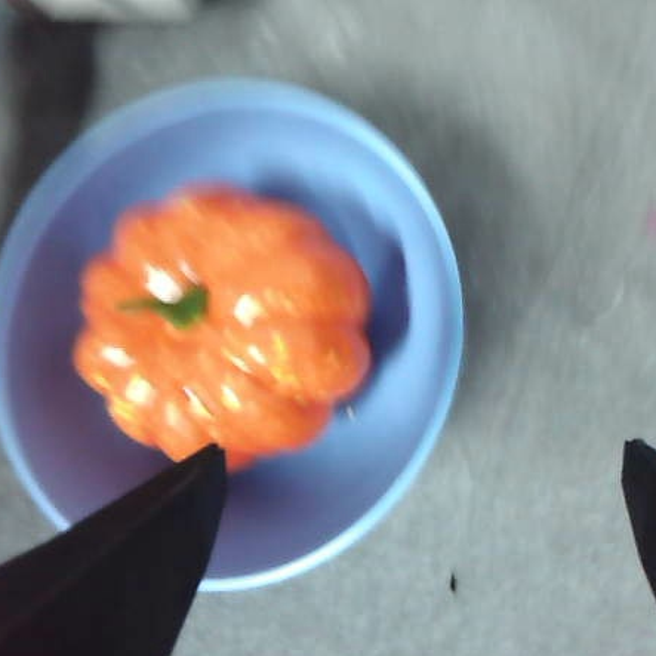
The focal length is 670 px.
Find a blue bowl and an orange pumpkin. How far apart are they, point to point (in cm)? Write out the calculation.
Blue bowl: at (277, 139), depth ≈ 20.9 cm
Orange pumpkin: at (224, 305), depth ≈ 17.5 cm
Offset across the image ≈ 5.2 cm
Depth offset = 20.9 - 17.5 = 3.4 cm
Distance = sqrt(offset across the image^2 + depth offset^2) = sqrt(5.2^2 + 3.4^2) = 6.2 cm
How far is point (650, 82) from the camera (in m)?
0.22
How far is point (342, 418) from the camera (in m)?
0.22
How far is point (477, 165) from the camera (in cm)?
22.8
